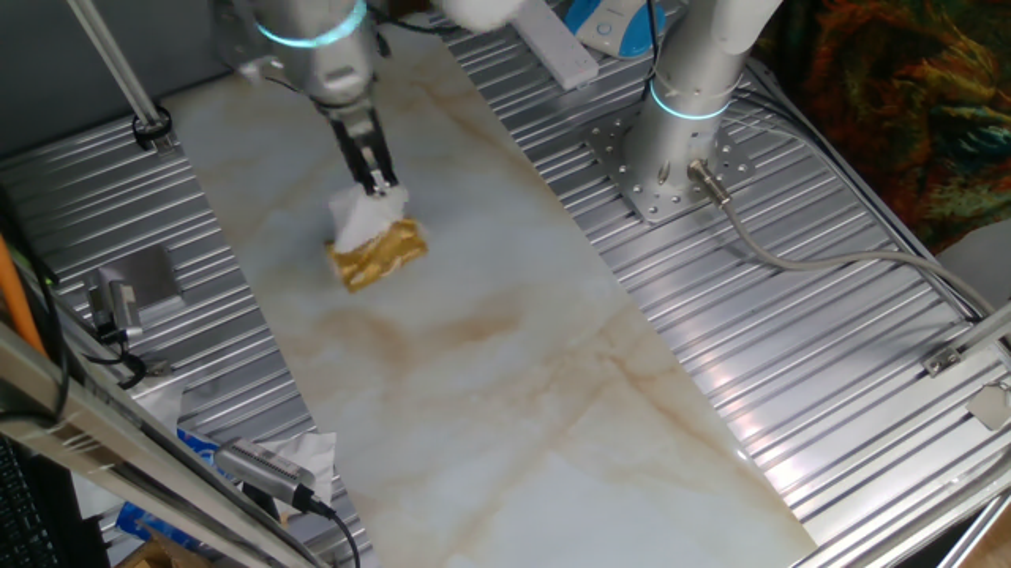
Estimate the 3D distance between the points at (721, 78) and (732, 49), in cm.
5.3
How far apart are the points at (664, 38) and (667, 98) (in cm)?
8.7
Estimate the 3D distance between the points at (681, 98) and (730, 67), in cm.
8.1
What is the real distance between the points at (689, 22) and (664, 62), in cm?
8.3
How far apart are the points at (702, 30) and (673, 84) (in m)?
0.11
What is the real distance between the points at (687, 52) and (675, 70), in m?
0.04
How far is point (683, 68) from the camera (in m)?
1.01
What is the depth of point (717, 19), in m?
0.91
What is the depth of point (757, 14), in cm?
92.4
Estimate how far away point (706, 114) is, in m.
1.08
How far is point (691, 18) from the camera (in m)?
0.95
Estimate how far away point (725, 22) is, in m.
0.91
